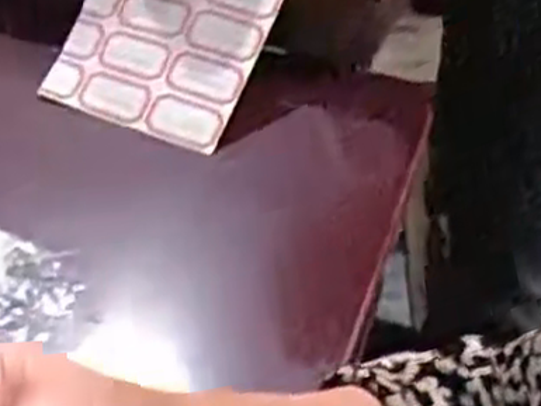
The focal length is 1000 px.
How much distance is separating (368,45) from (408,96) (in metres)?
0.061

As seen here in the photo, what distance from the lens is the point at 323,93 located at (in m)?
0.733

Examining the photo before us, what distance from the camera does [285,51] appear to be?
715mm

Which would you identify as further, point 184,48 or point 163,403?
point 184,48

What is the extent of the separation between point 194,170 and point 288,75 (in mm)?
98

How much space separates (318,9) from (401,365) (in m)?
0.333

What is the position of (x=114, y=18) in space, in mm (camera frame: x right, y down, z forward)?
(-114, -134, 720)

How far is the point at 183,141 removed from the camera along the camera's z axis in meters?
0.682

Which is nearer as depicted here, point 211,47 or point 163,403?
point 163,403

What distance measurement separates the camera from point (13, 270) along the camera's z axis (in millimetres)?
559

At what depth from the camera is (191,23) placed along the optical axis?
2.297ft

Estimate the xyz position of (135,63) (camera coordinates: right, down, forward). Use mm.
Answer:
(-95, -99, 701)

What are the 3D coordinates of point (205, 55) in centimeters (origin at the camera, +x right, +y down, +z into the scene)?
(-4.5, -10.2, 69.1)

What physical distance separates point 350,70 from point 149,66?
14.6 centimetres

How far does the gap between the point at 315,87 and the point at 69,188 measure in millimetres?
194

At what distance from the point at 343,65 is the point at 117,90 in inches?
6.46

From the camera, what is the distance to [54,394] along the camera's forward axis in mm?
338

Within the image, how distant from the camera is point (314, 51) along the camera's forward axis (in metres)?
0.724

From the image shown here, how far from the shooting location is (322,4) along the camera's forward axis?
0.711 meters

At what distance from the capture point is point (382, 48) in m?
0.764
